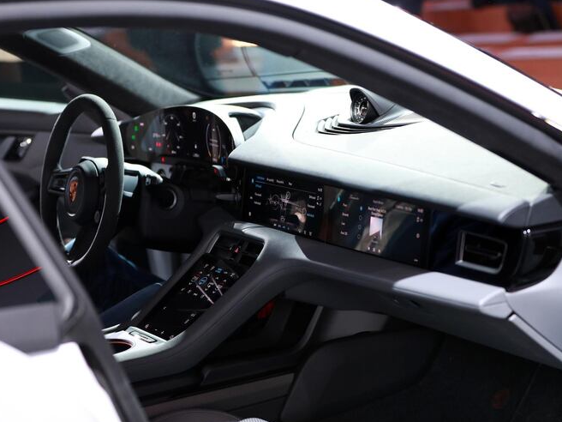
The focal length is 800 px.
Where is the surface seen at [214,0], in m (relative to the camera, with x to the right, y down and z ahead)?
(-0.07, -0.24, 0.89)

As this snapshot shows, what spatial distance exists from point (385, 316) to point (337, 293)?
0.21m

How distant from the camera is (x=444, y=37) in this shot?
1.08 metres

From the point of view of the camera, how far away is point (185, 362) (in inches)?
69.4

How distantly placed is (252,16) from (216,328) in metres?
0.98

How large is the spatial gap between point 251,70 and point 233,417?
1.07 meters

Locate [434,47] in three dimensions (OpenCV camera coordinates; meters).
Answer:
(0.20, -0.21, 1.04)

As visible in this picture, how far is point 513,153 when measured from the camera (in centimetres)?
112

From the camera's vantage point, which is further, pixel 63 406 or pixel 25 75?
pixel 25 75

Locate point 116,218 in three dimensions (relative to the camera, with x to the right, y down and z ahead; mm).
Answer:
(-377, 17, 1821)

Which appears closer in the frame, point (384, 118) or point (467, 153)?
point (467, 153)

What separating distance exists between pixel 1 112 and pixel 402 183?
1950 millimetres

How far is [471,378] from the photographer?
194 cm

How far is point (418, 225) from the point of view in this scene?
1.43 meters

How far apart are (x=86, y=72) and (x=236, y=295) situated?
0.90m

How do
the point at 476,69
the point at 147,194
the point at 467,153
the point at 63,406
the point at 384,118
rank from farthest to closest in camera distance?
the point at 147,194 → the point at 384,118 → the point at 467,153 → the point at 476,69 → the point at 63,406

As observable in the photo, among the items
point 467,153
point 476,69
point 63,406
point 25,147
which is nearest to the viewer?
point 63,406

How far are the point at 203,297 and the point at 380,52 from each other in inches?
39.2

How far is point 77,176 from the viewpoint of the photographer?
1864mm

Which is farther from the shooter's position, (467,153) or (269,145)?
(269,145)

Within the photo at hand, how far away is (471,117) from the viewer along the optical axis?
42.1 inches

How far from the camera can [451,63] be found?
1.04m

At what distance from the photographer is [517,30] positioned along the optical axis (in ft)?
24.3
